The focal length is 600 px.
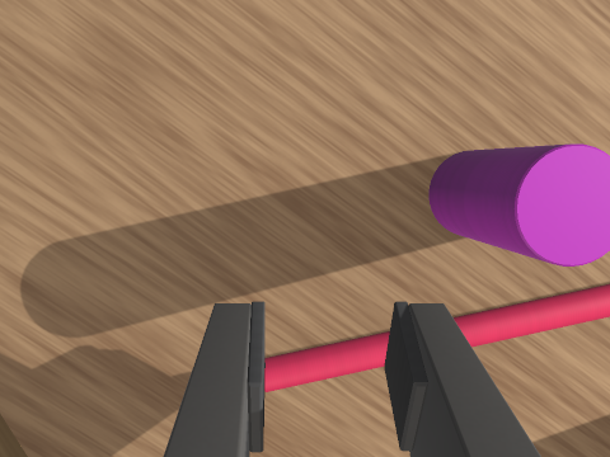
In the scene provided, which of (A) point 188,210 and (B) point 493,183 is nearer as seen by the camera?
(B) point 493,183

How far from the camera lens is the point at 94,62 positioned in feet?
0.42

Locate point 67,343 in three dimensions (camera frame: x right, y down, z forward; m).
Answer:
(-0.052, 0.025, 0.132)

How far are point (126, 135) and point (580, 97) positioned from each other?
10.3 centimetres

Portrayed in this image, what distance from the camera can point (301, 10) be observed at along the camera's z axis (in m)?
0.13

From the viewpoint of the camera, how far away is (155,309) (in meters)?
0.13

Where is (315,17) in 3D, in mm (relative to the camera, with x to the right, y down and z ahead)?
(2, -46, 131)

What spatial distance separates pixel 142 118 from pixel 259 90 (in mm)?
26

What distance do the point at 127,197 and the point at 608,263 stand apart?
11.3 cm

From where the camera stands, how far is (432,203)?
13.6 cm

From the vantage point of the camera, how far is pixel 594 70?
0.459 feet

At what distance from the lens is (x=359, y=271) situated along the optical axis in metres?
0.14

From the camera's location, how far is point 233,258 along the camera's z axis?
135mm

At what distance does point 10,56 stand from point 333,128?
70mm

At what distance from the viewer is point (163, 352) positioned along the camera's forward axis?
13.5cm
